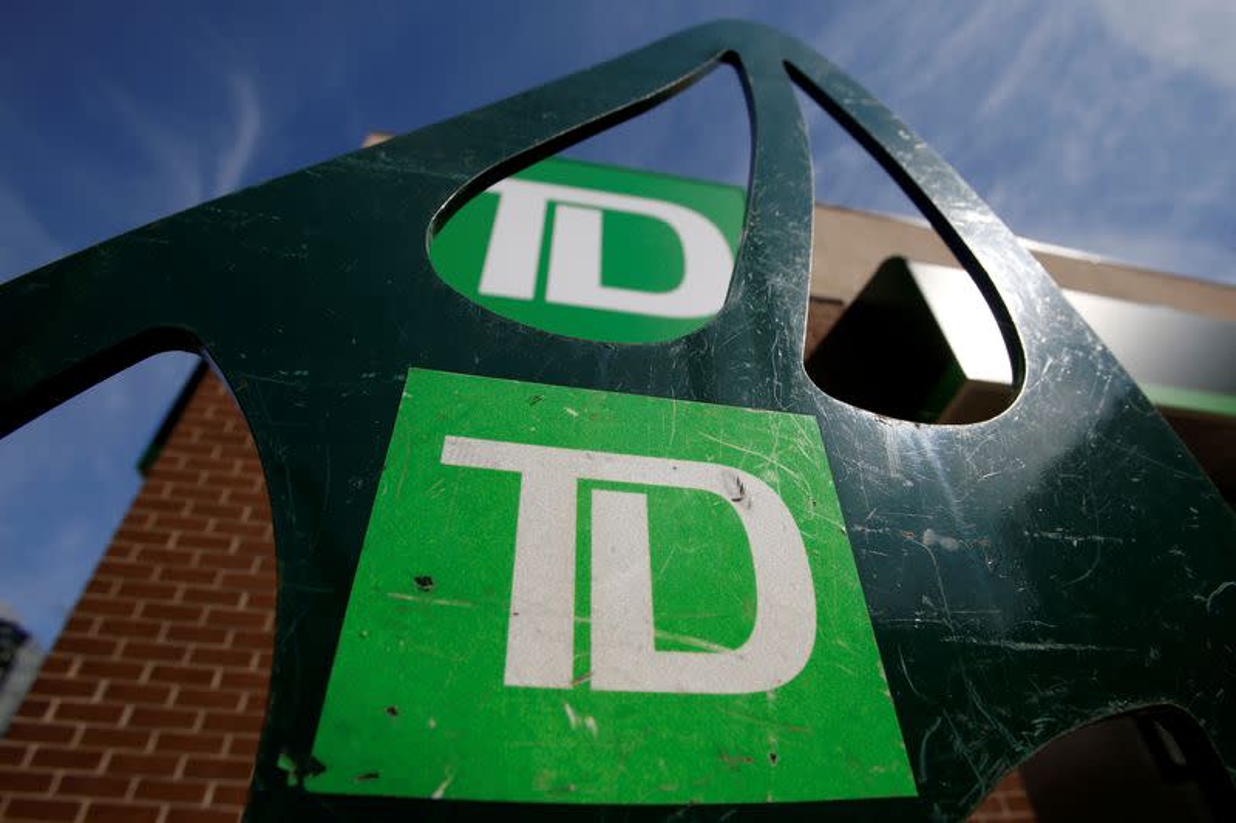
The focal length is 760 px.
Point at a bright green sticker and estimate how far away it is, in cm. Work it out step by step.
Position in the image: (604, 610)
Edges: (359, 582), (873, 638)
Size in pixels = √((873 - 359)² + (638 - 582)²) = 517 px
Actual size ≈ 15.0 cm
Depth = focal length × actual size / size in pixels = 760 × 15.0 / 517 = 22.1 cm
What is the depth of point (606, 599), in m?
0.222
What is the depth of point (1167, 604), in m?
0.262
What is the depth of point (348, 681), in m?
0.196
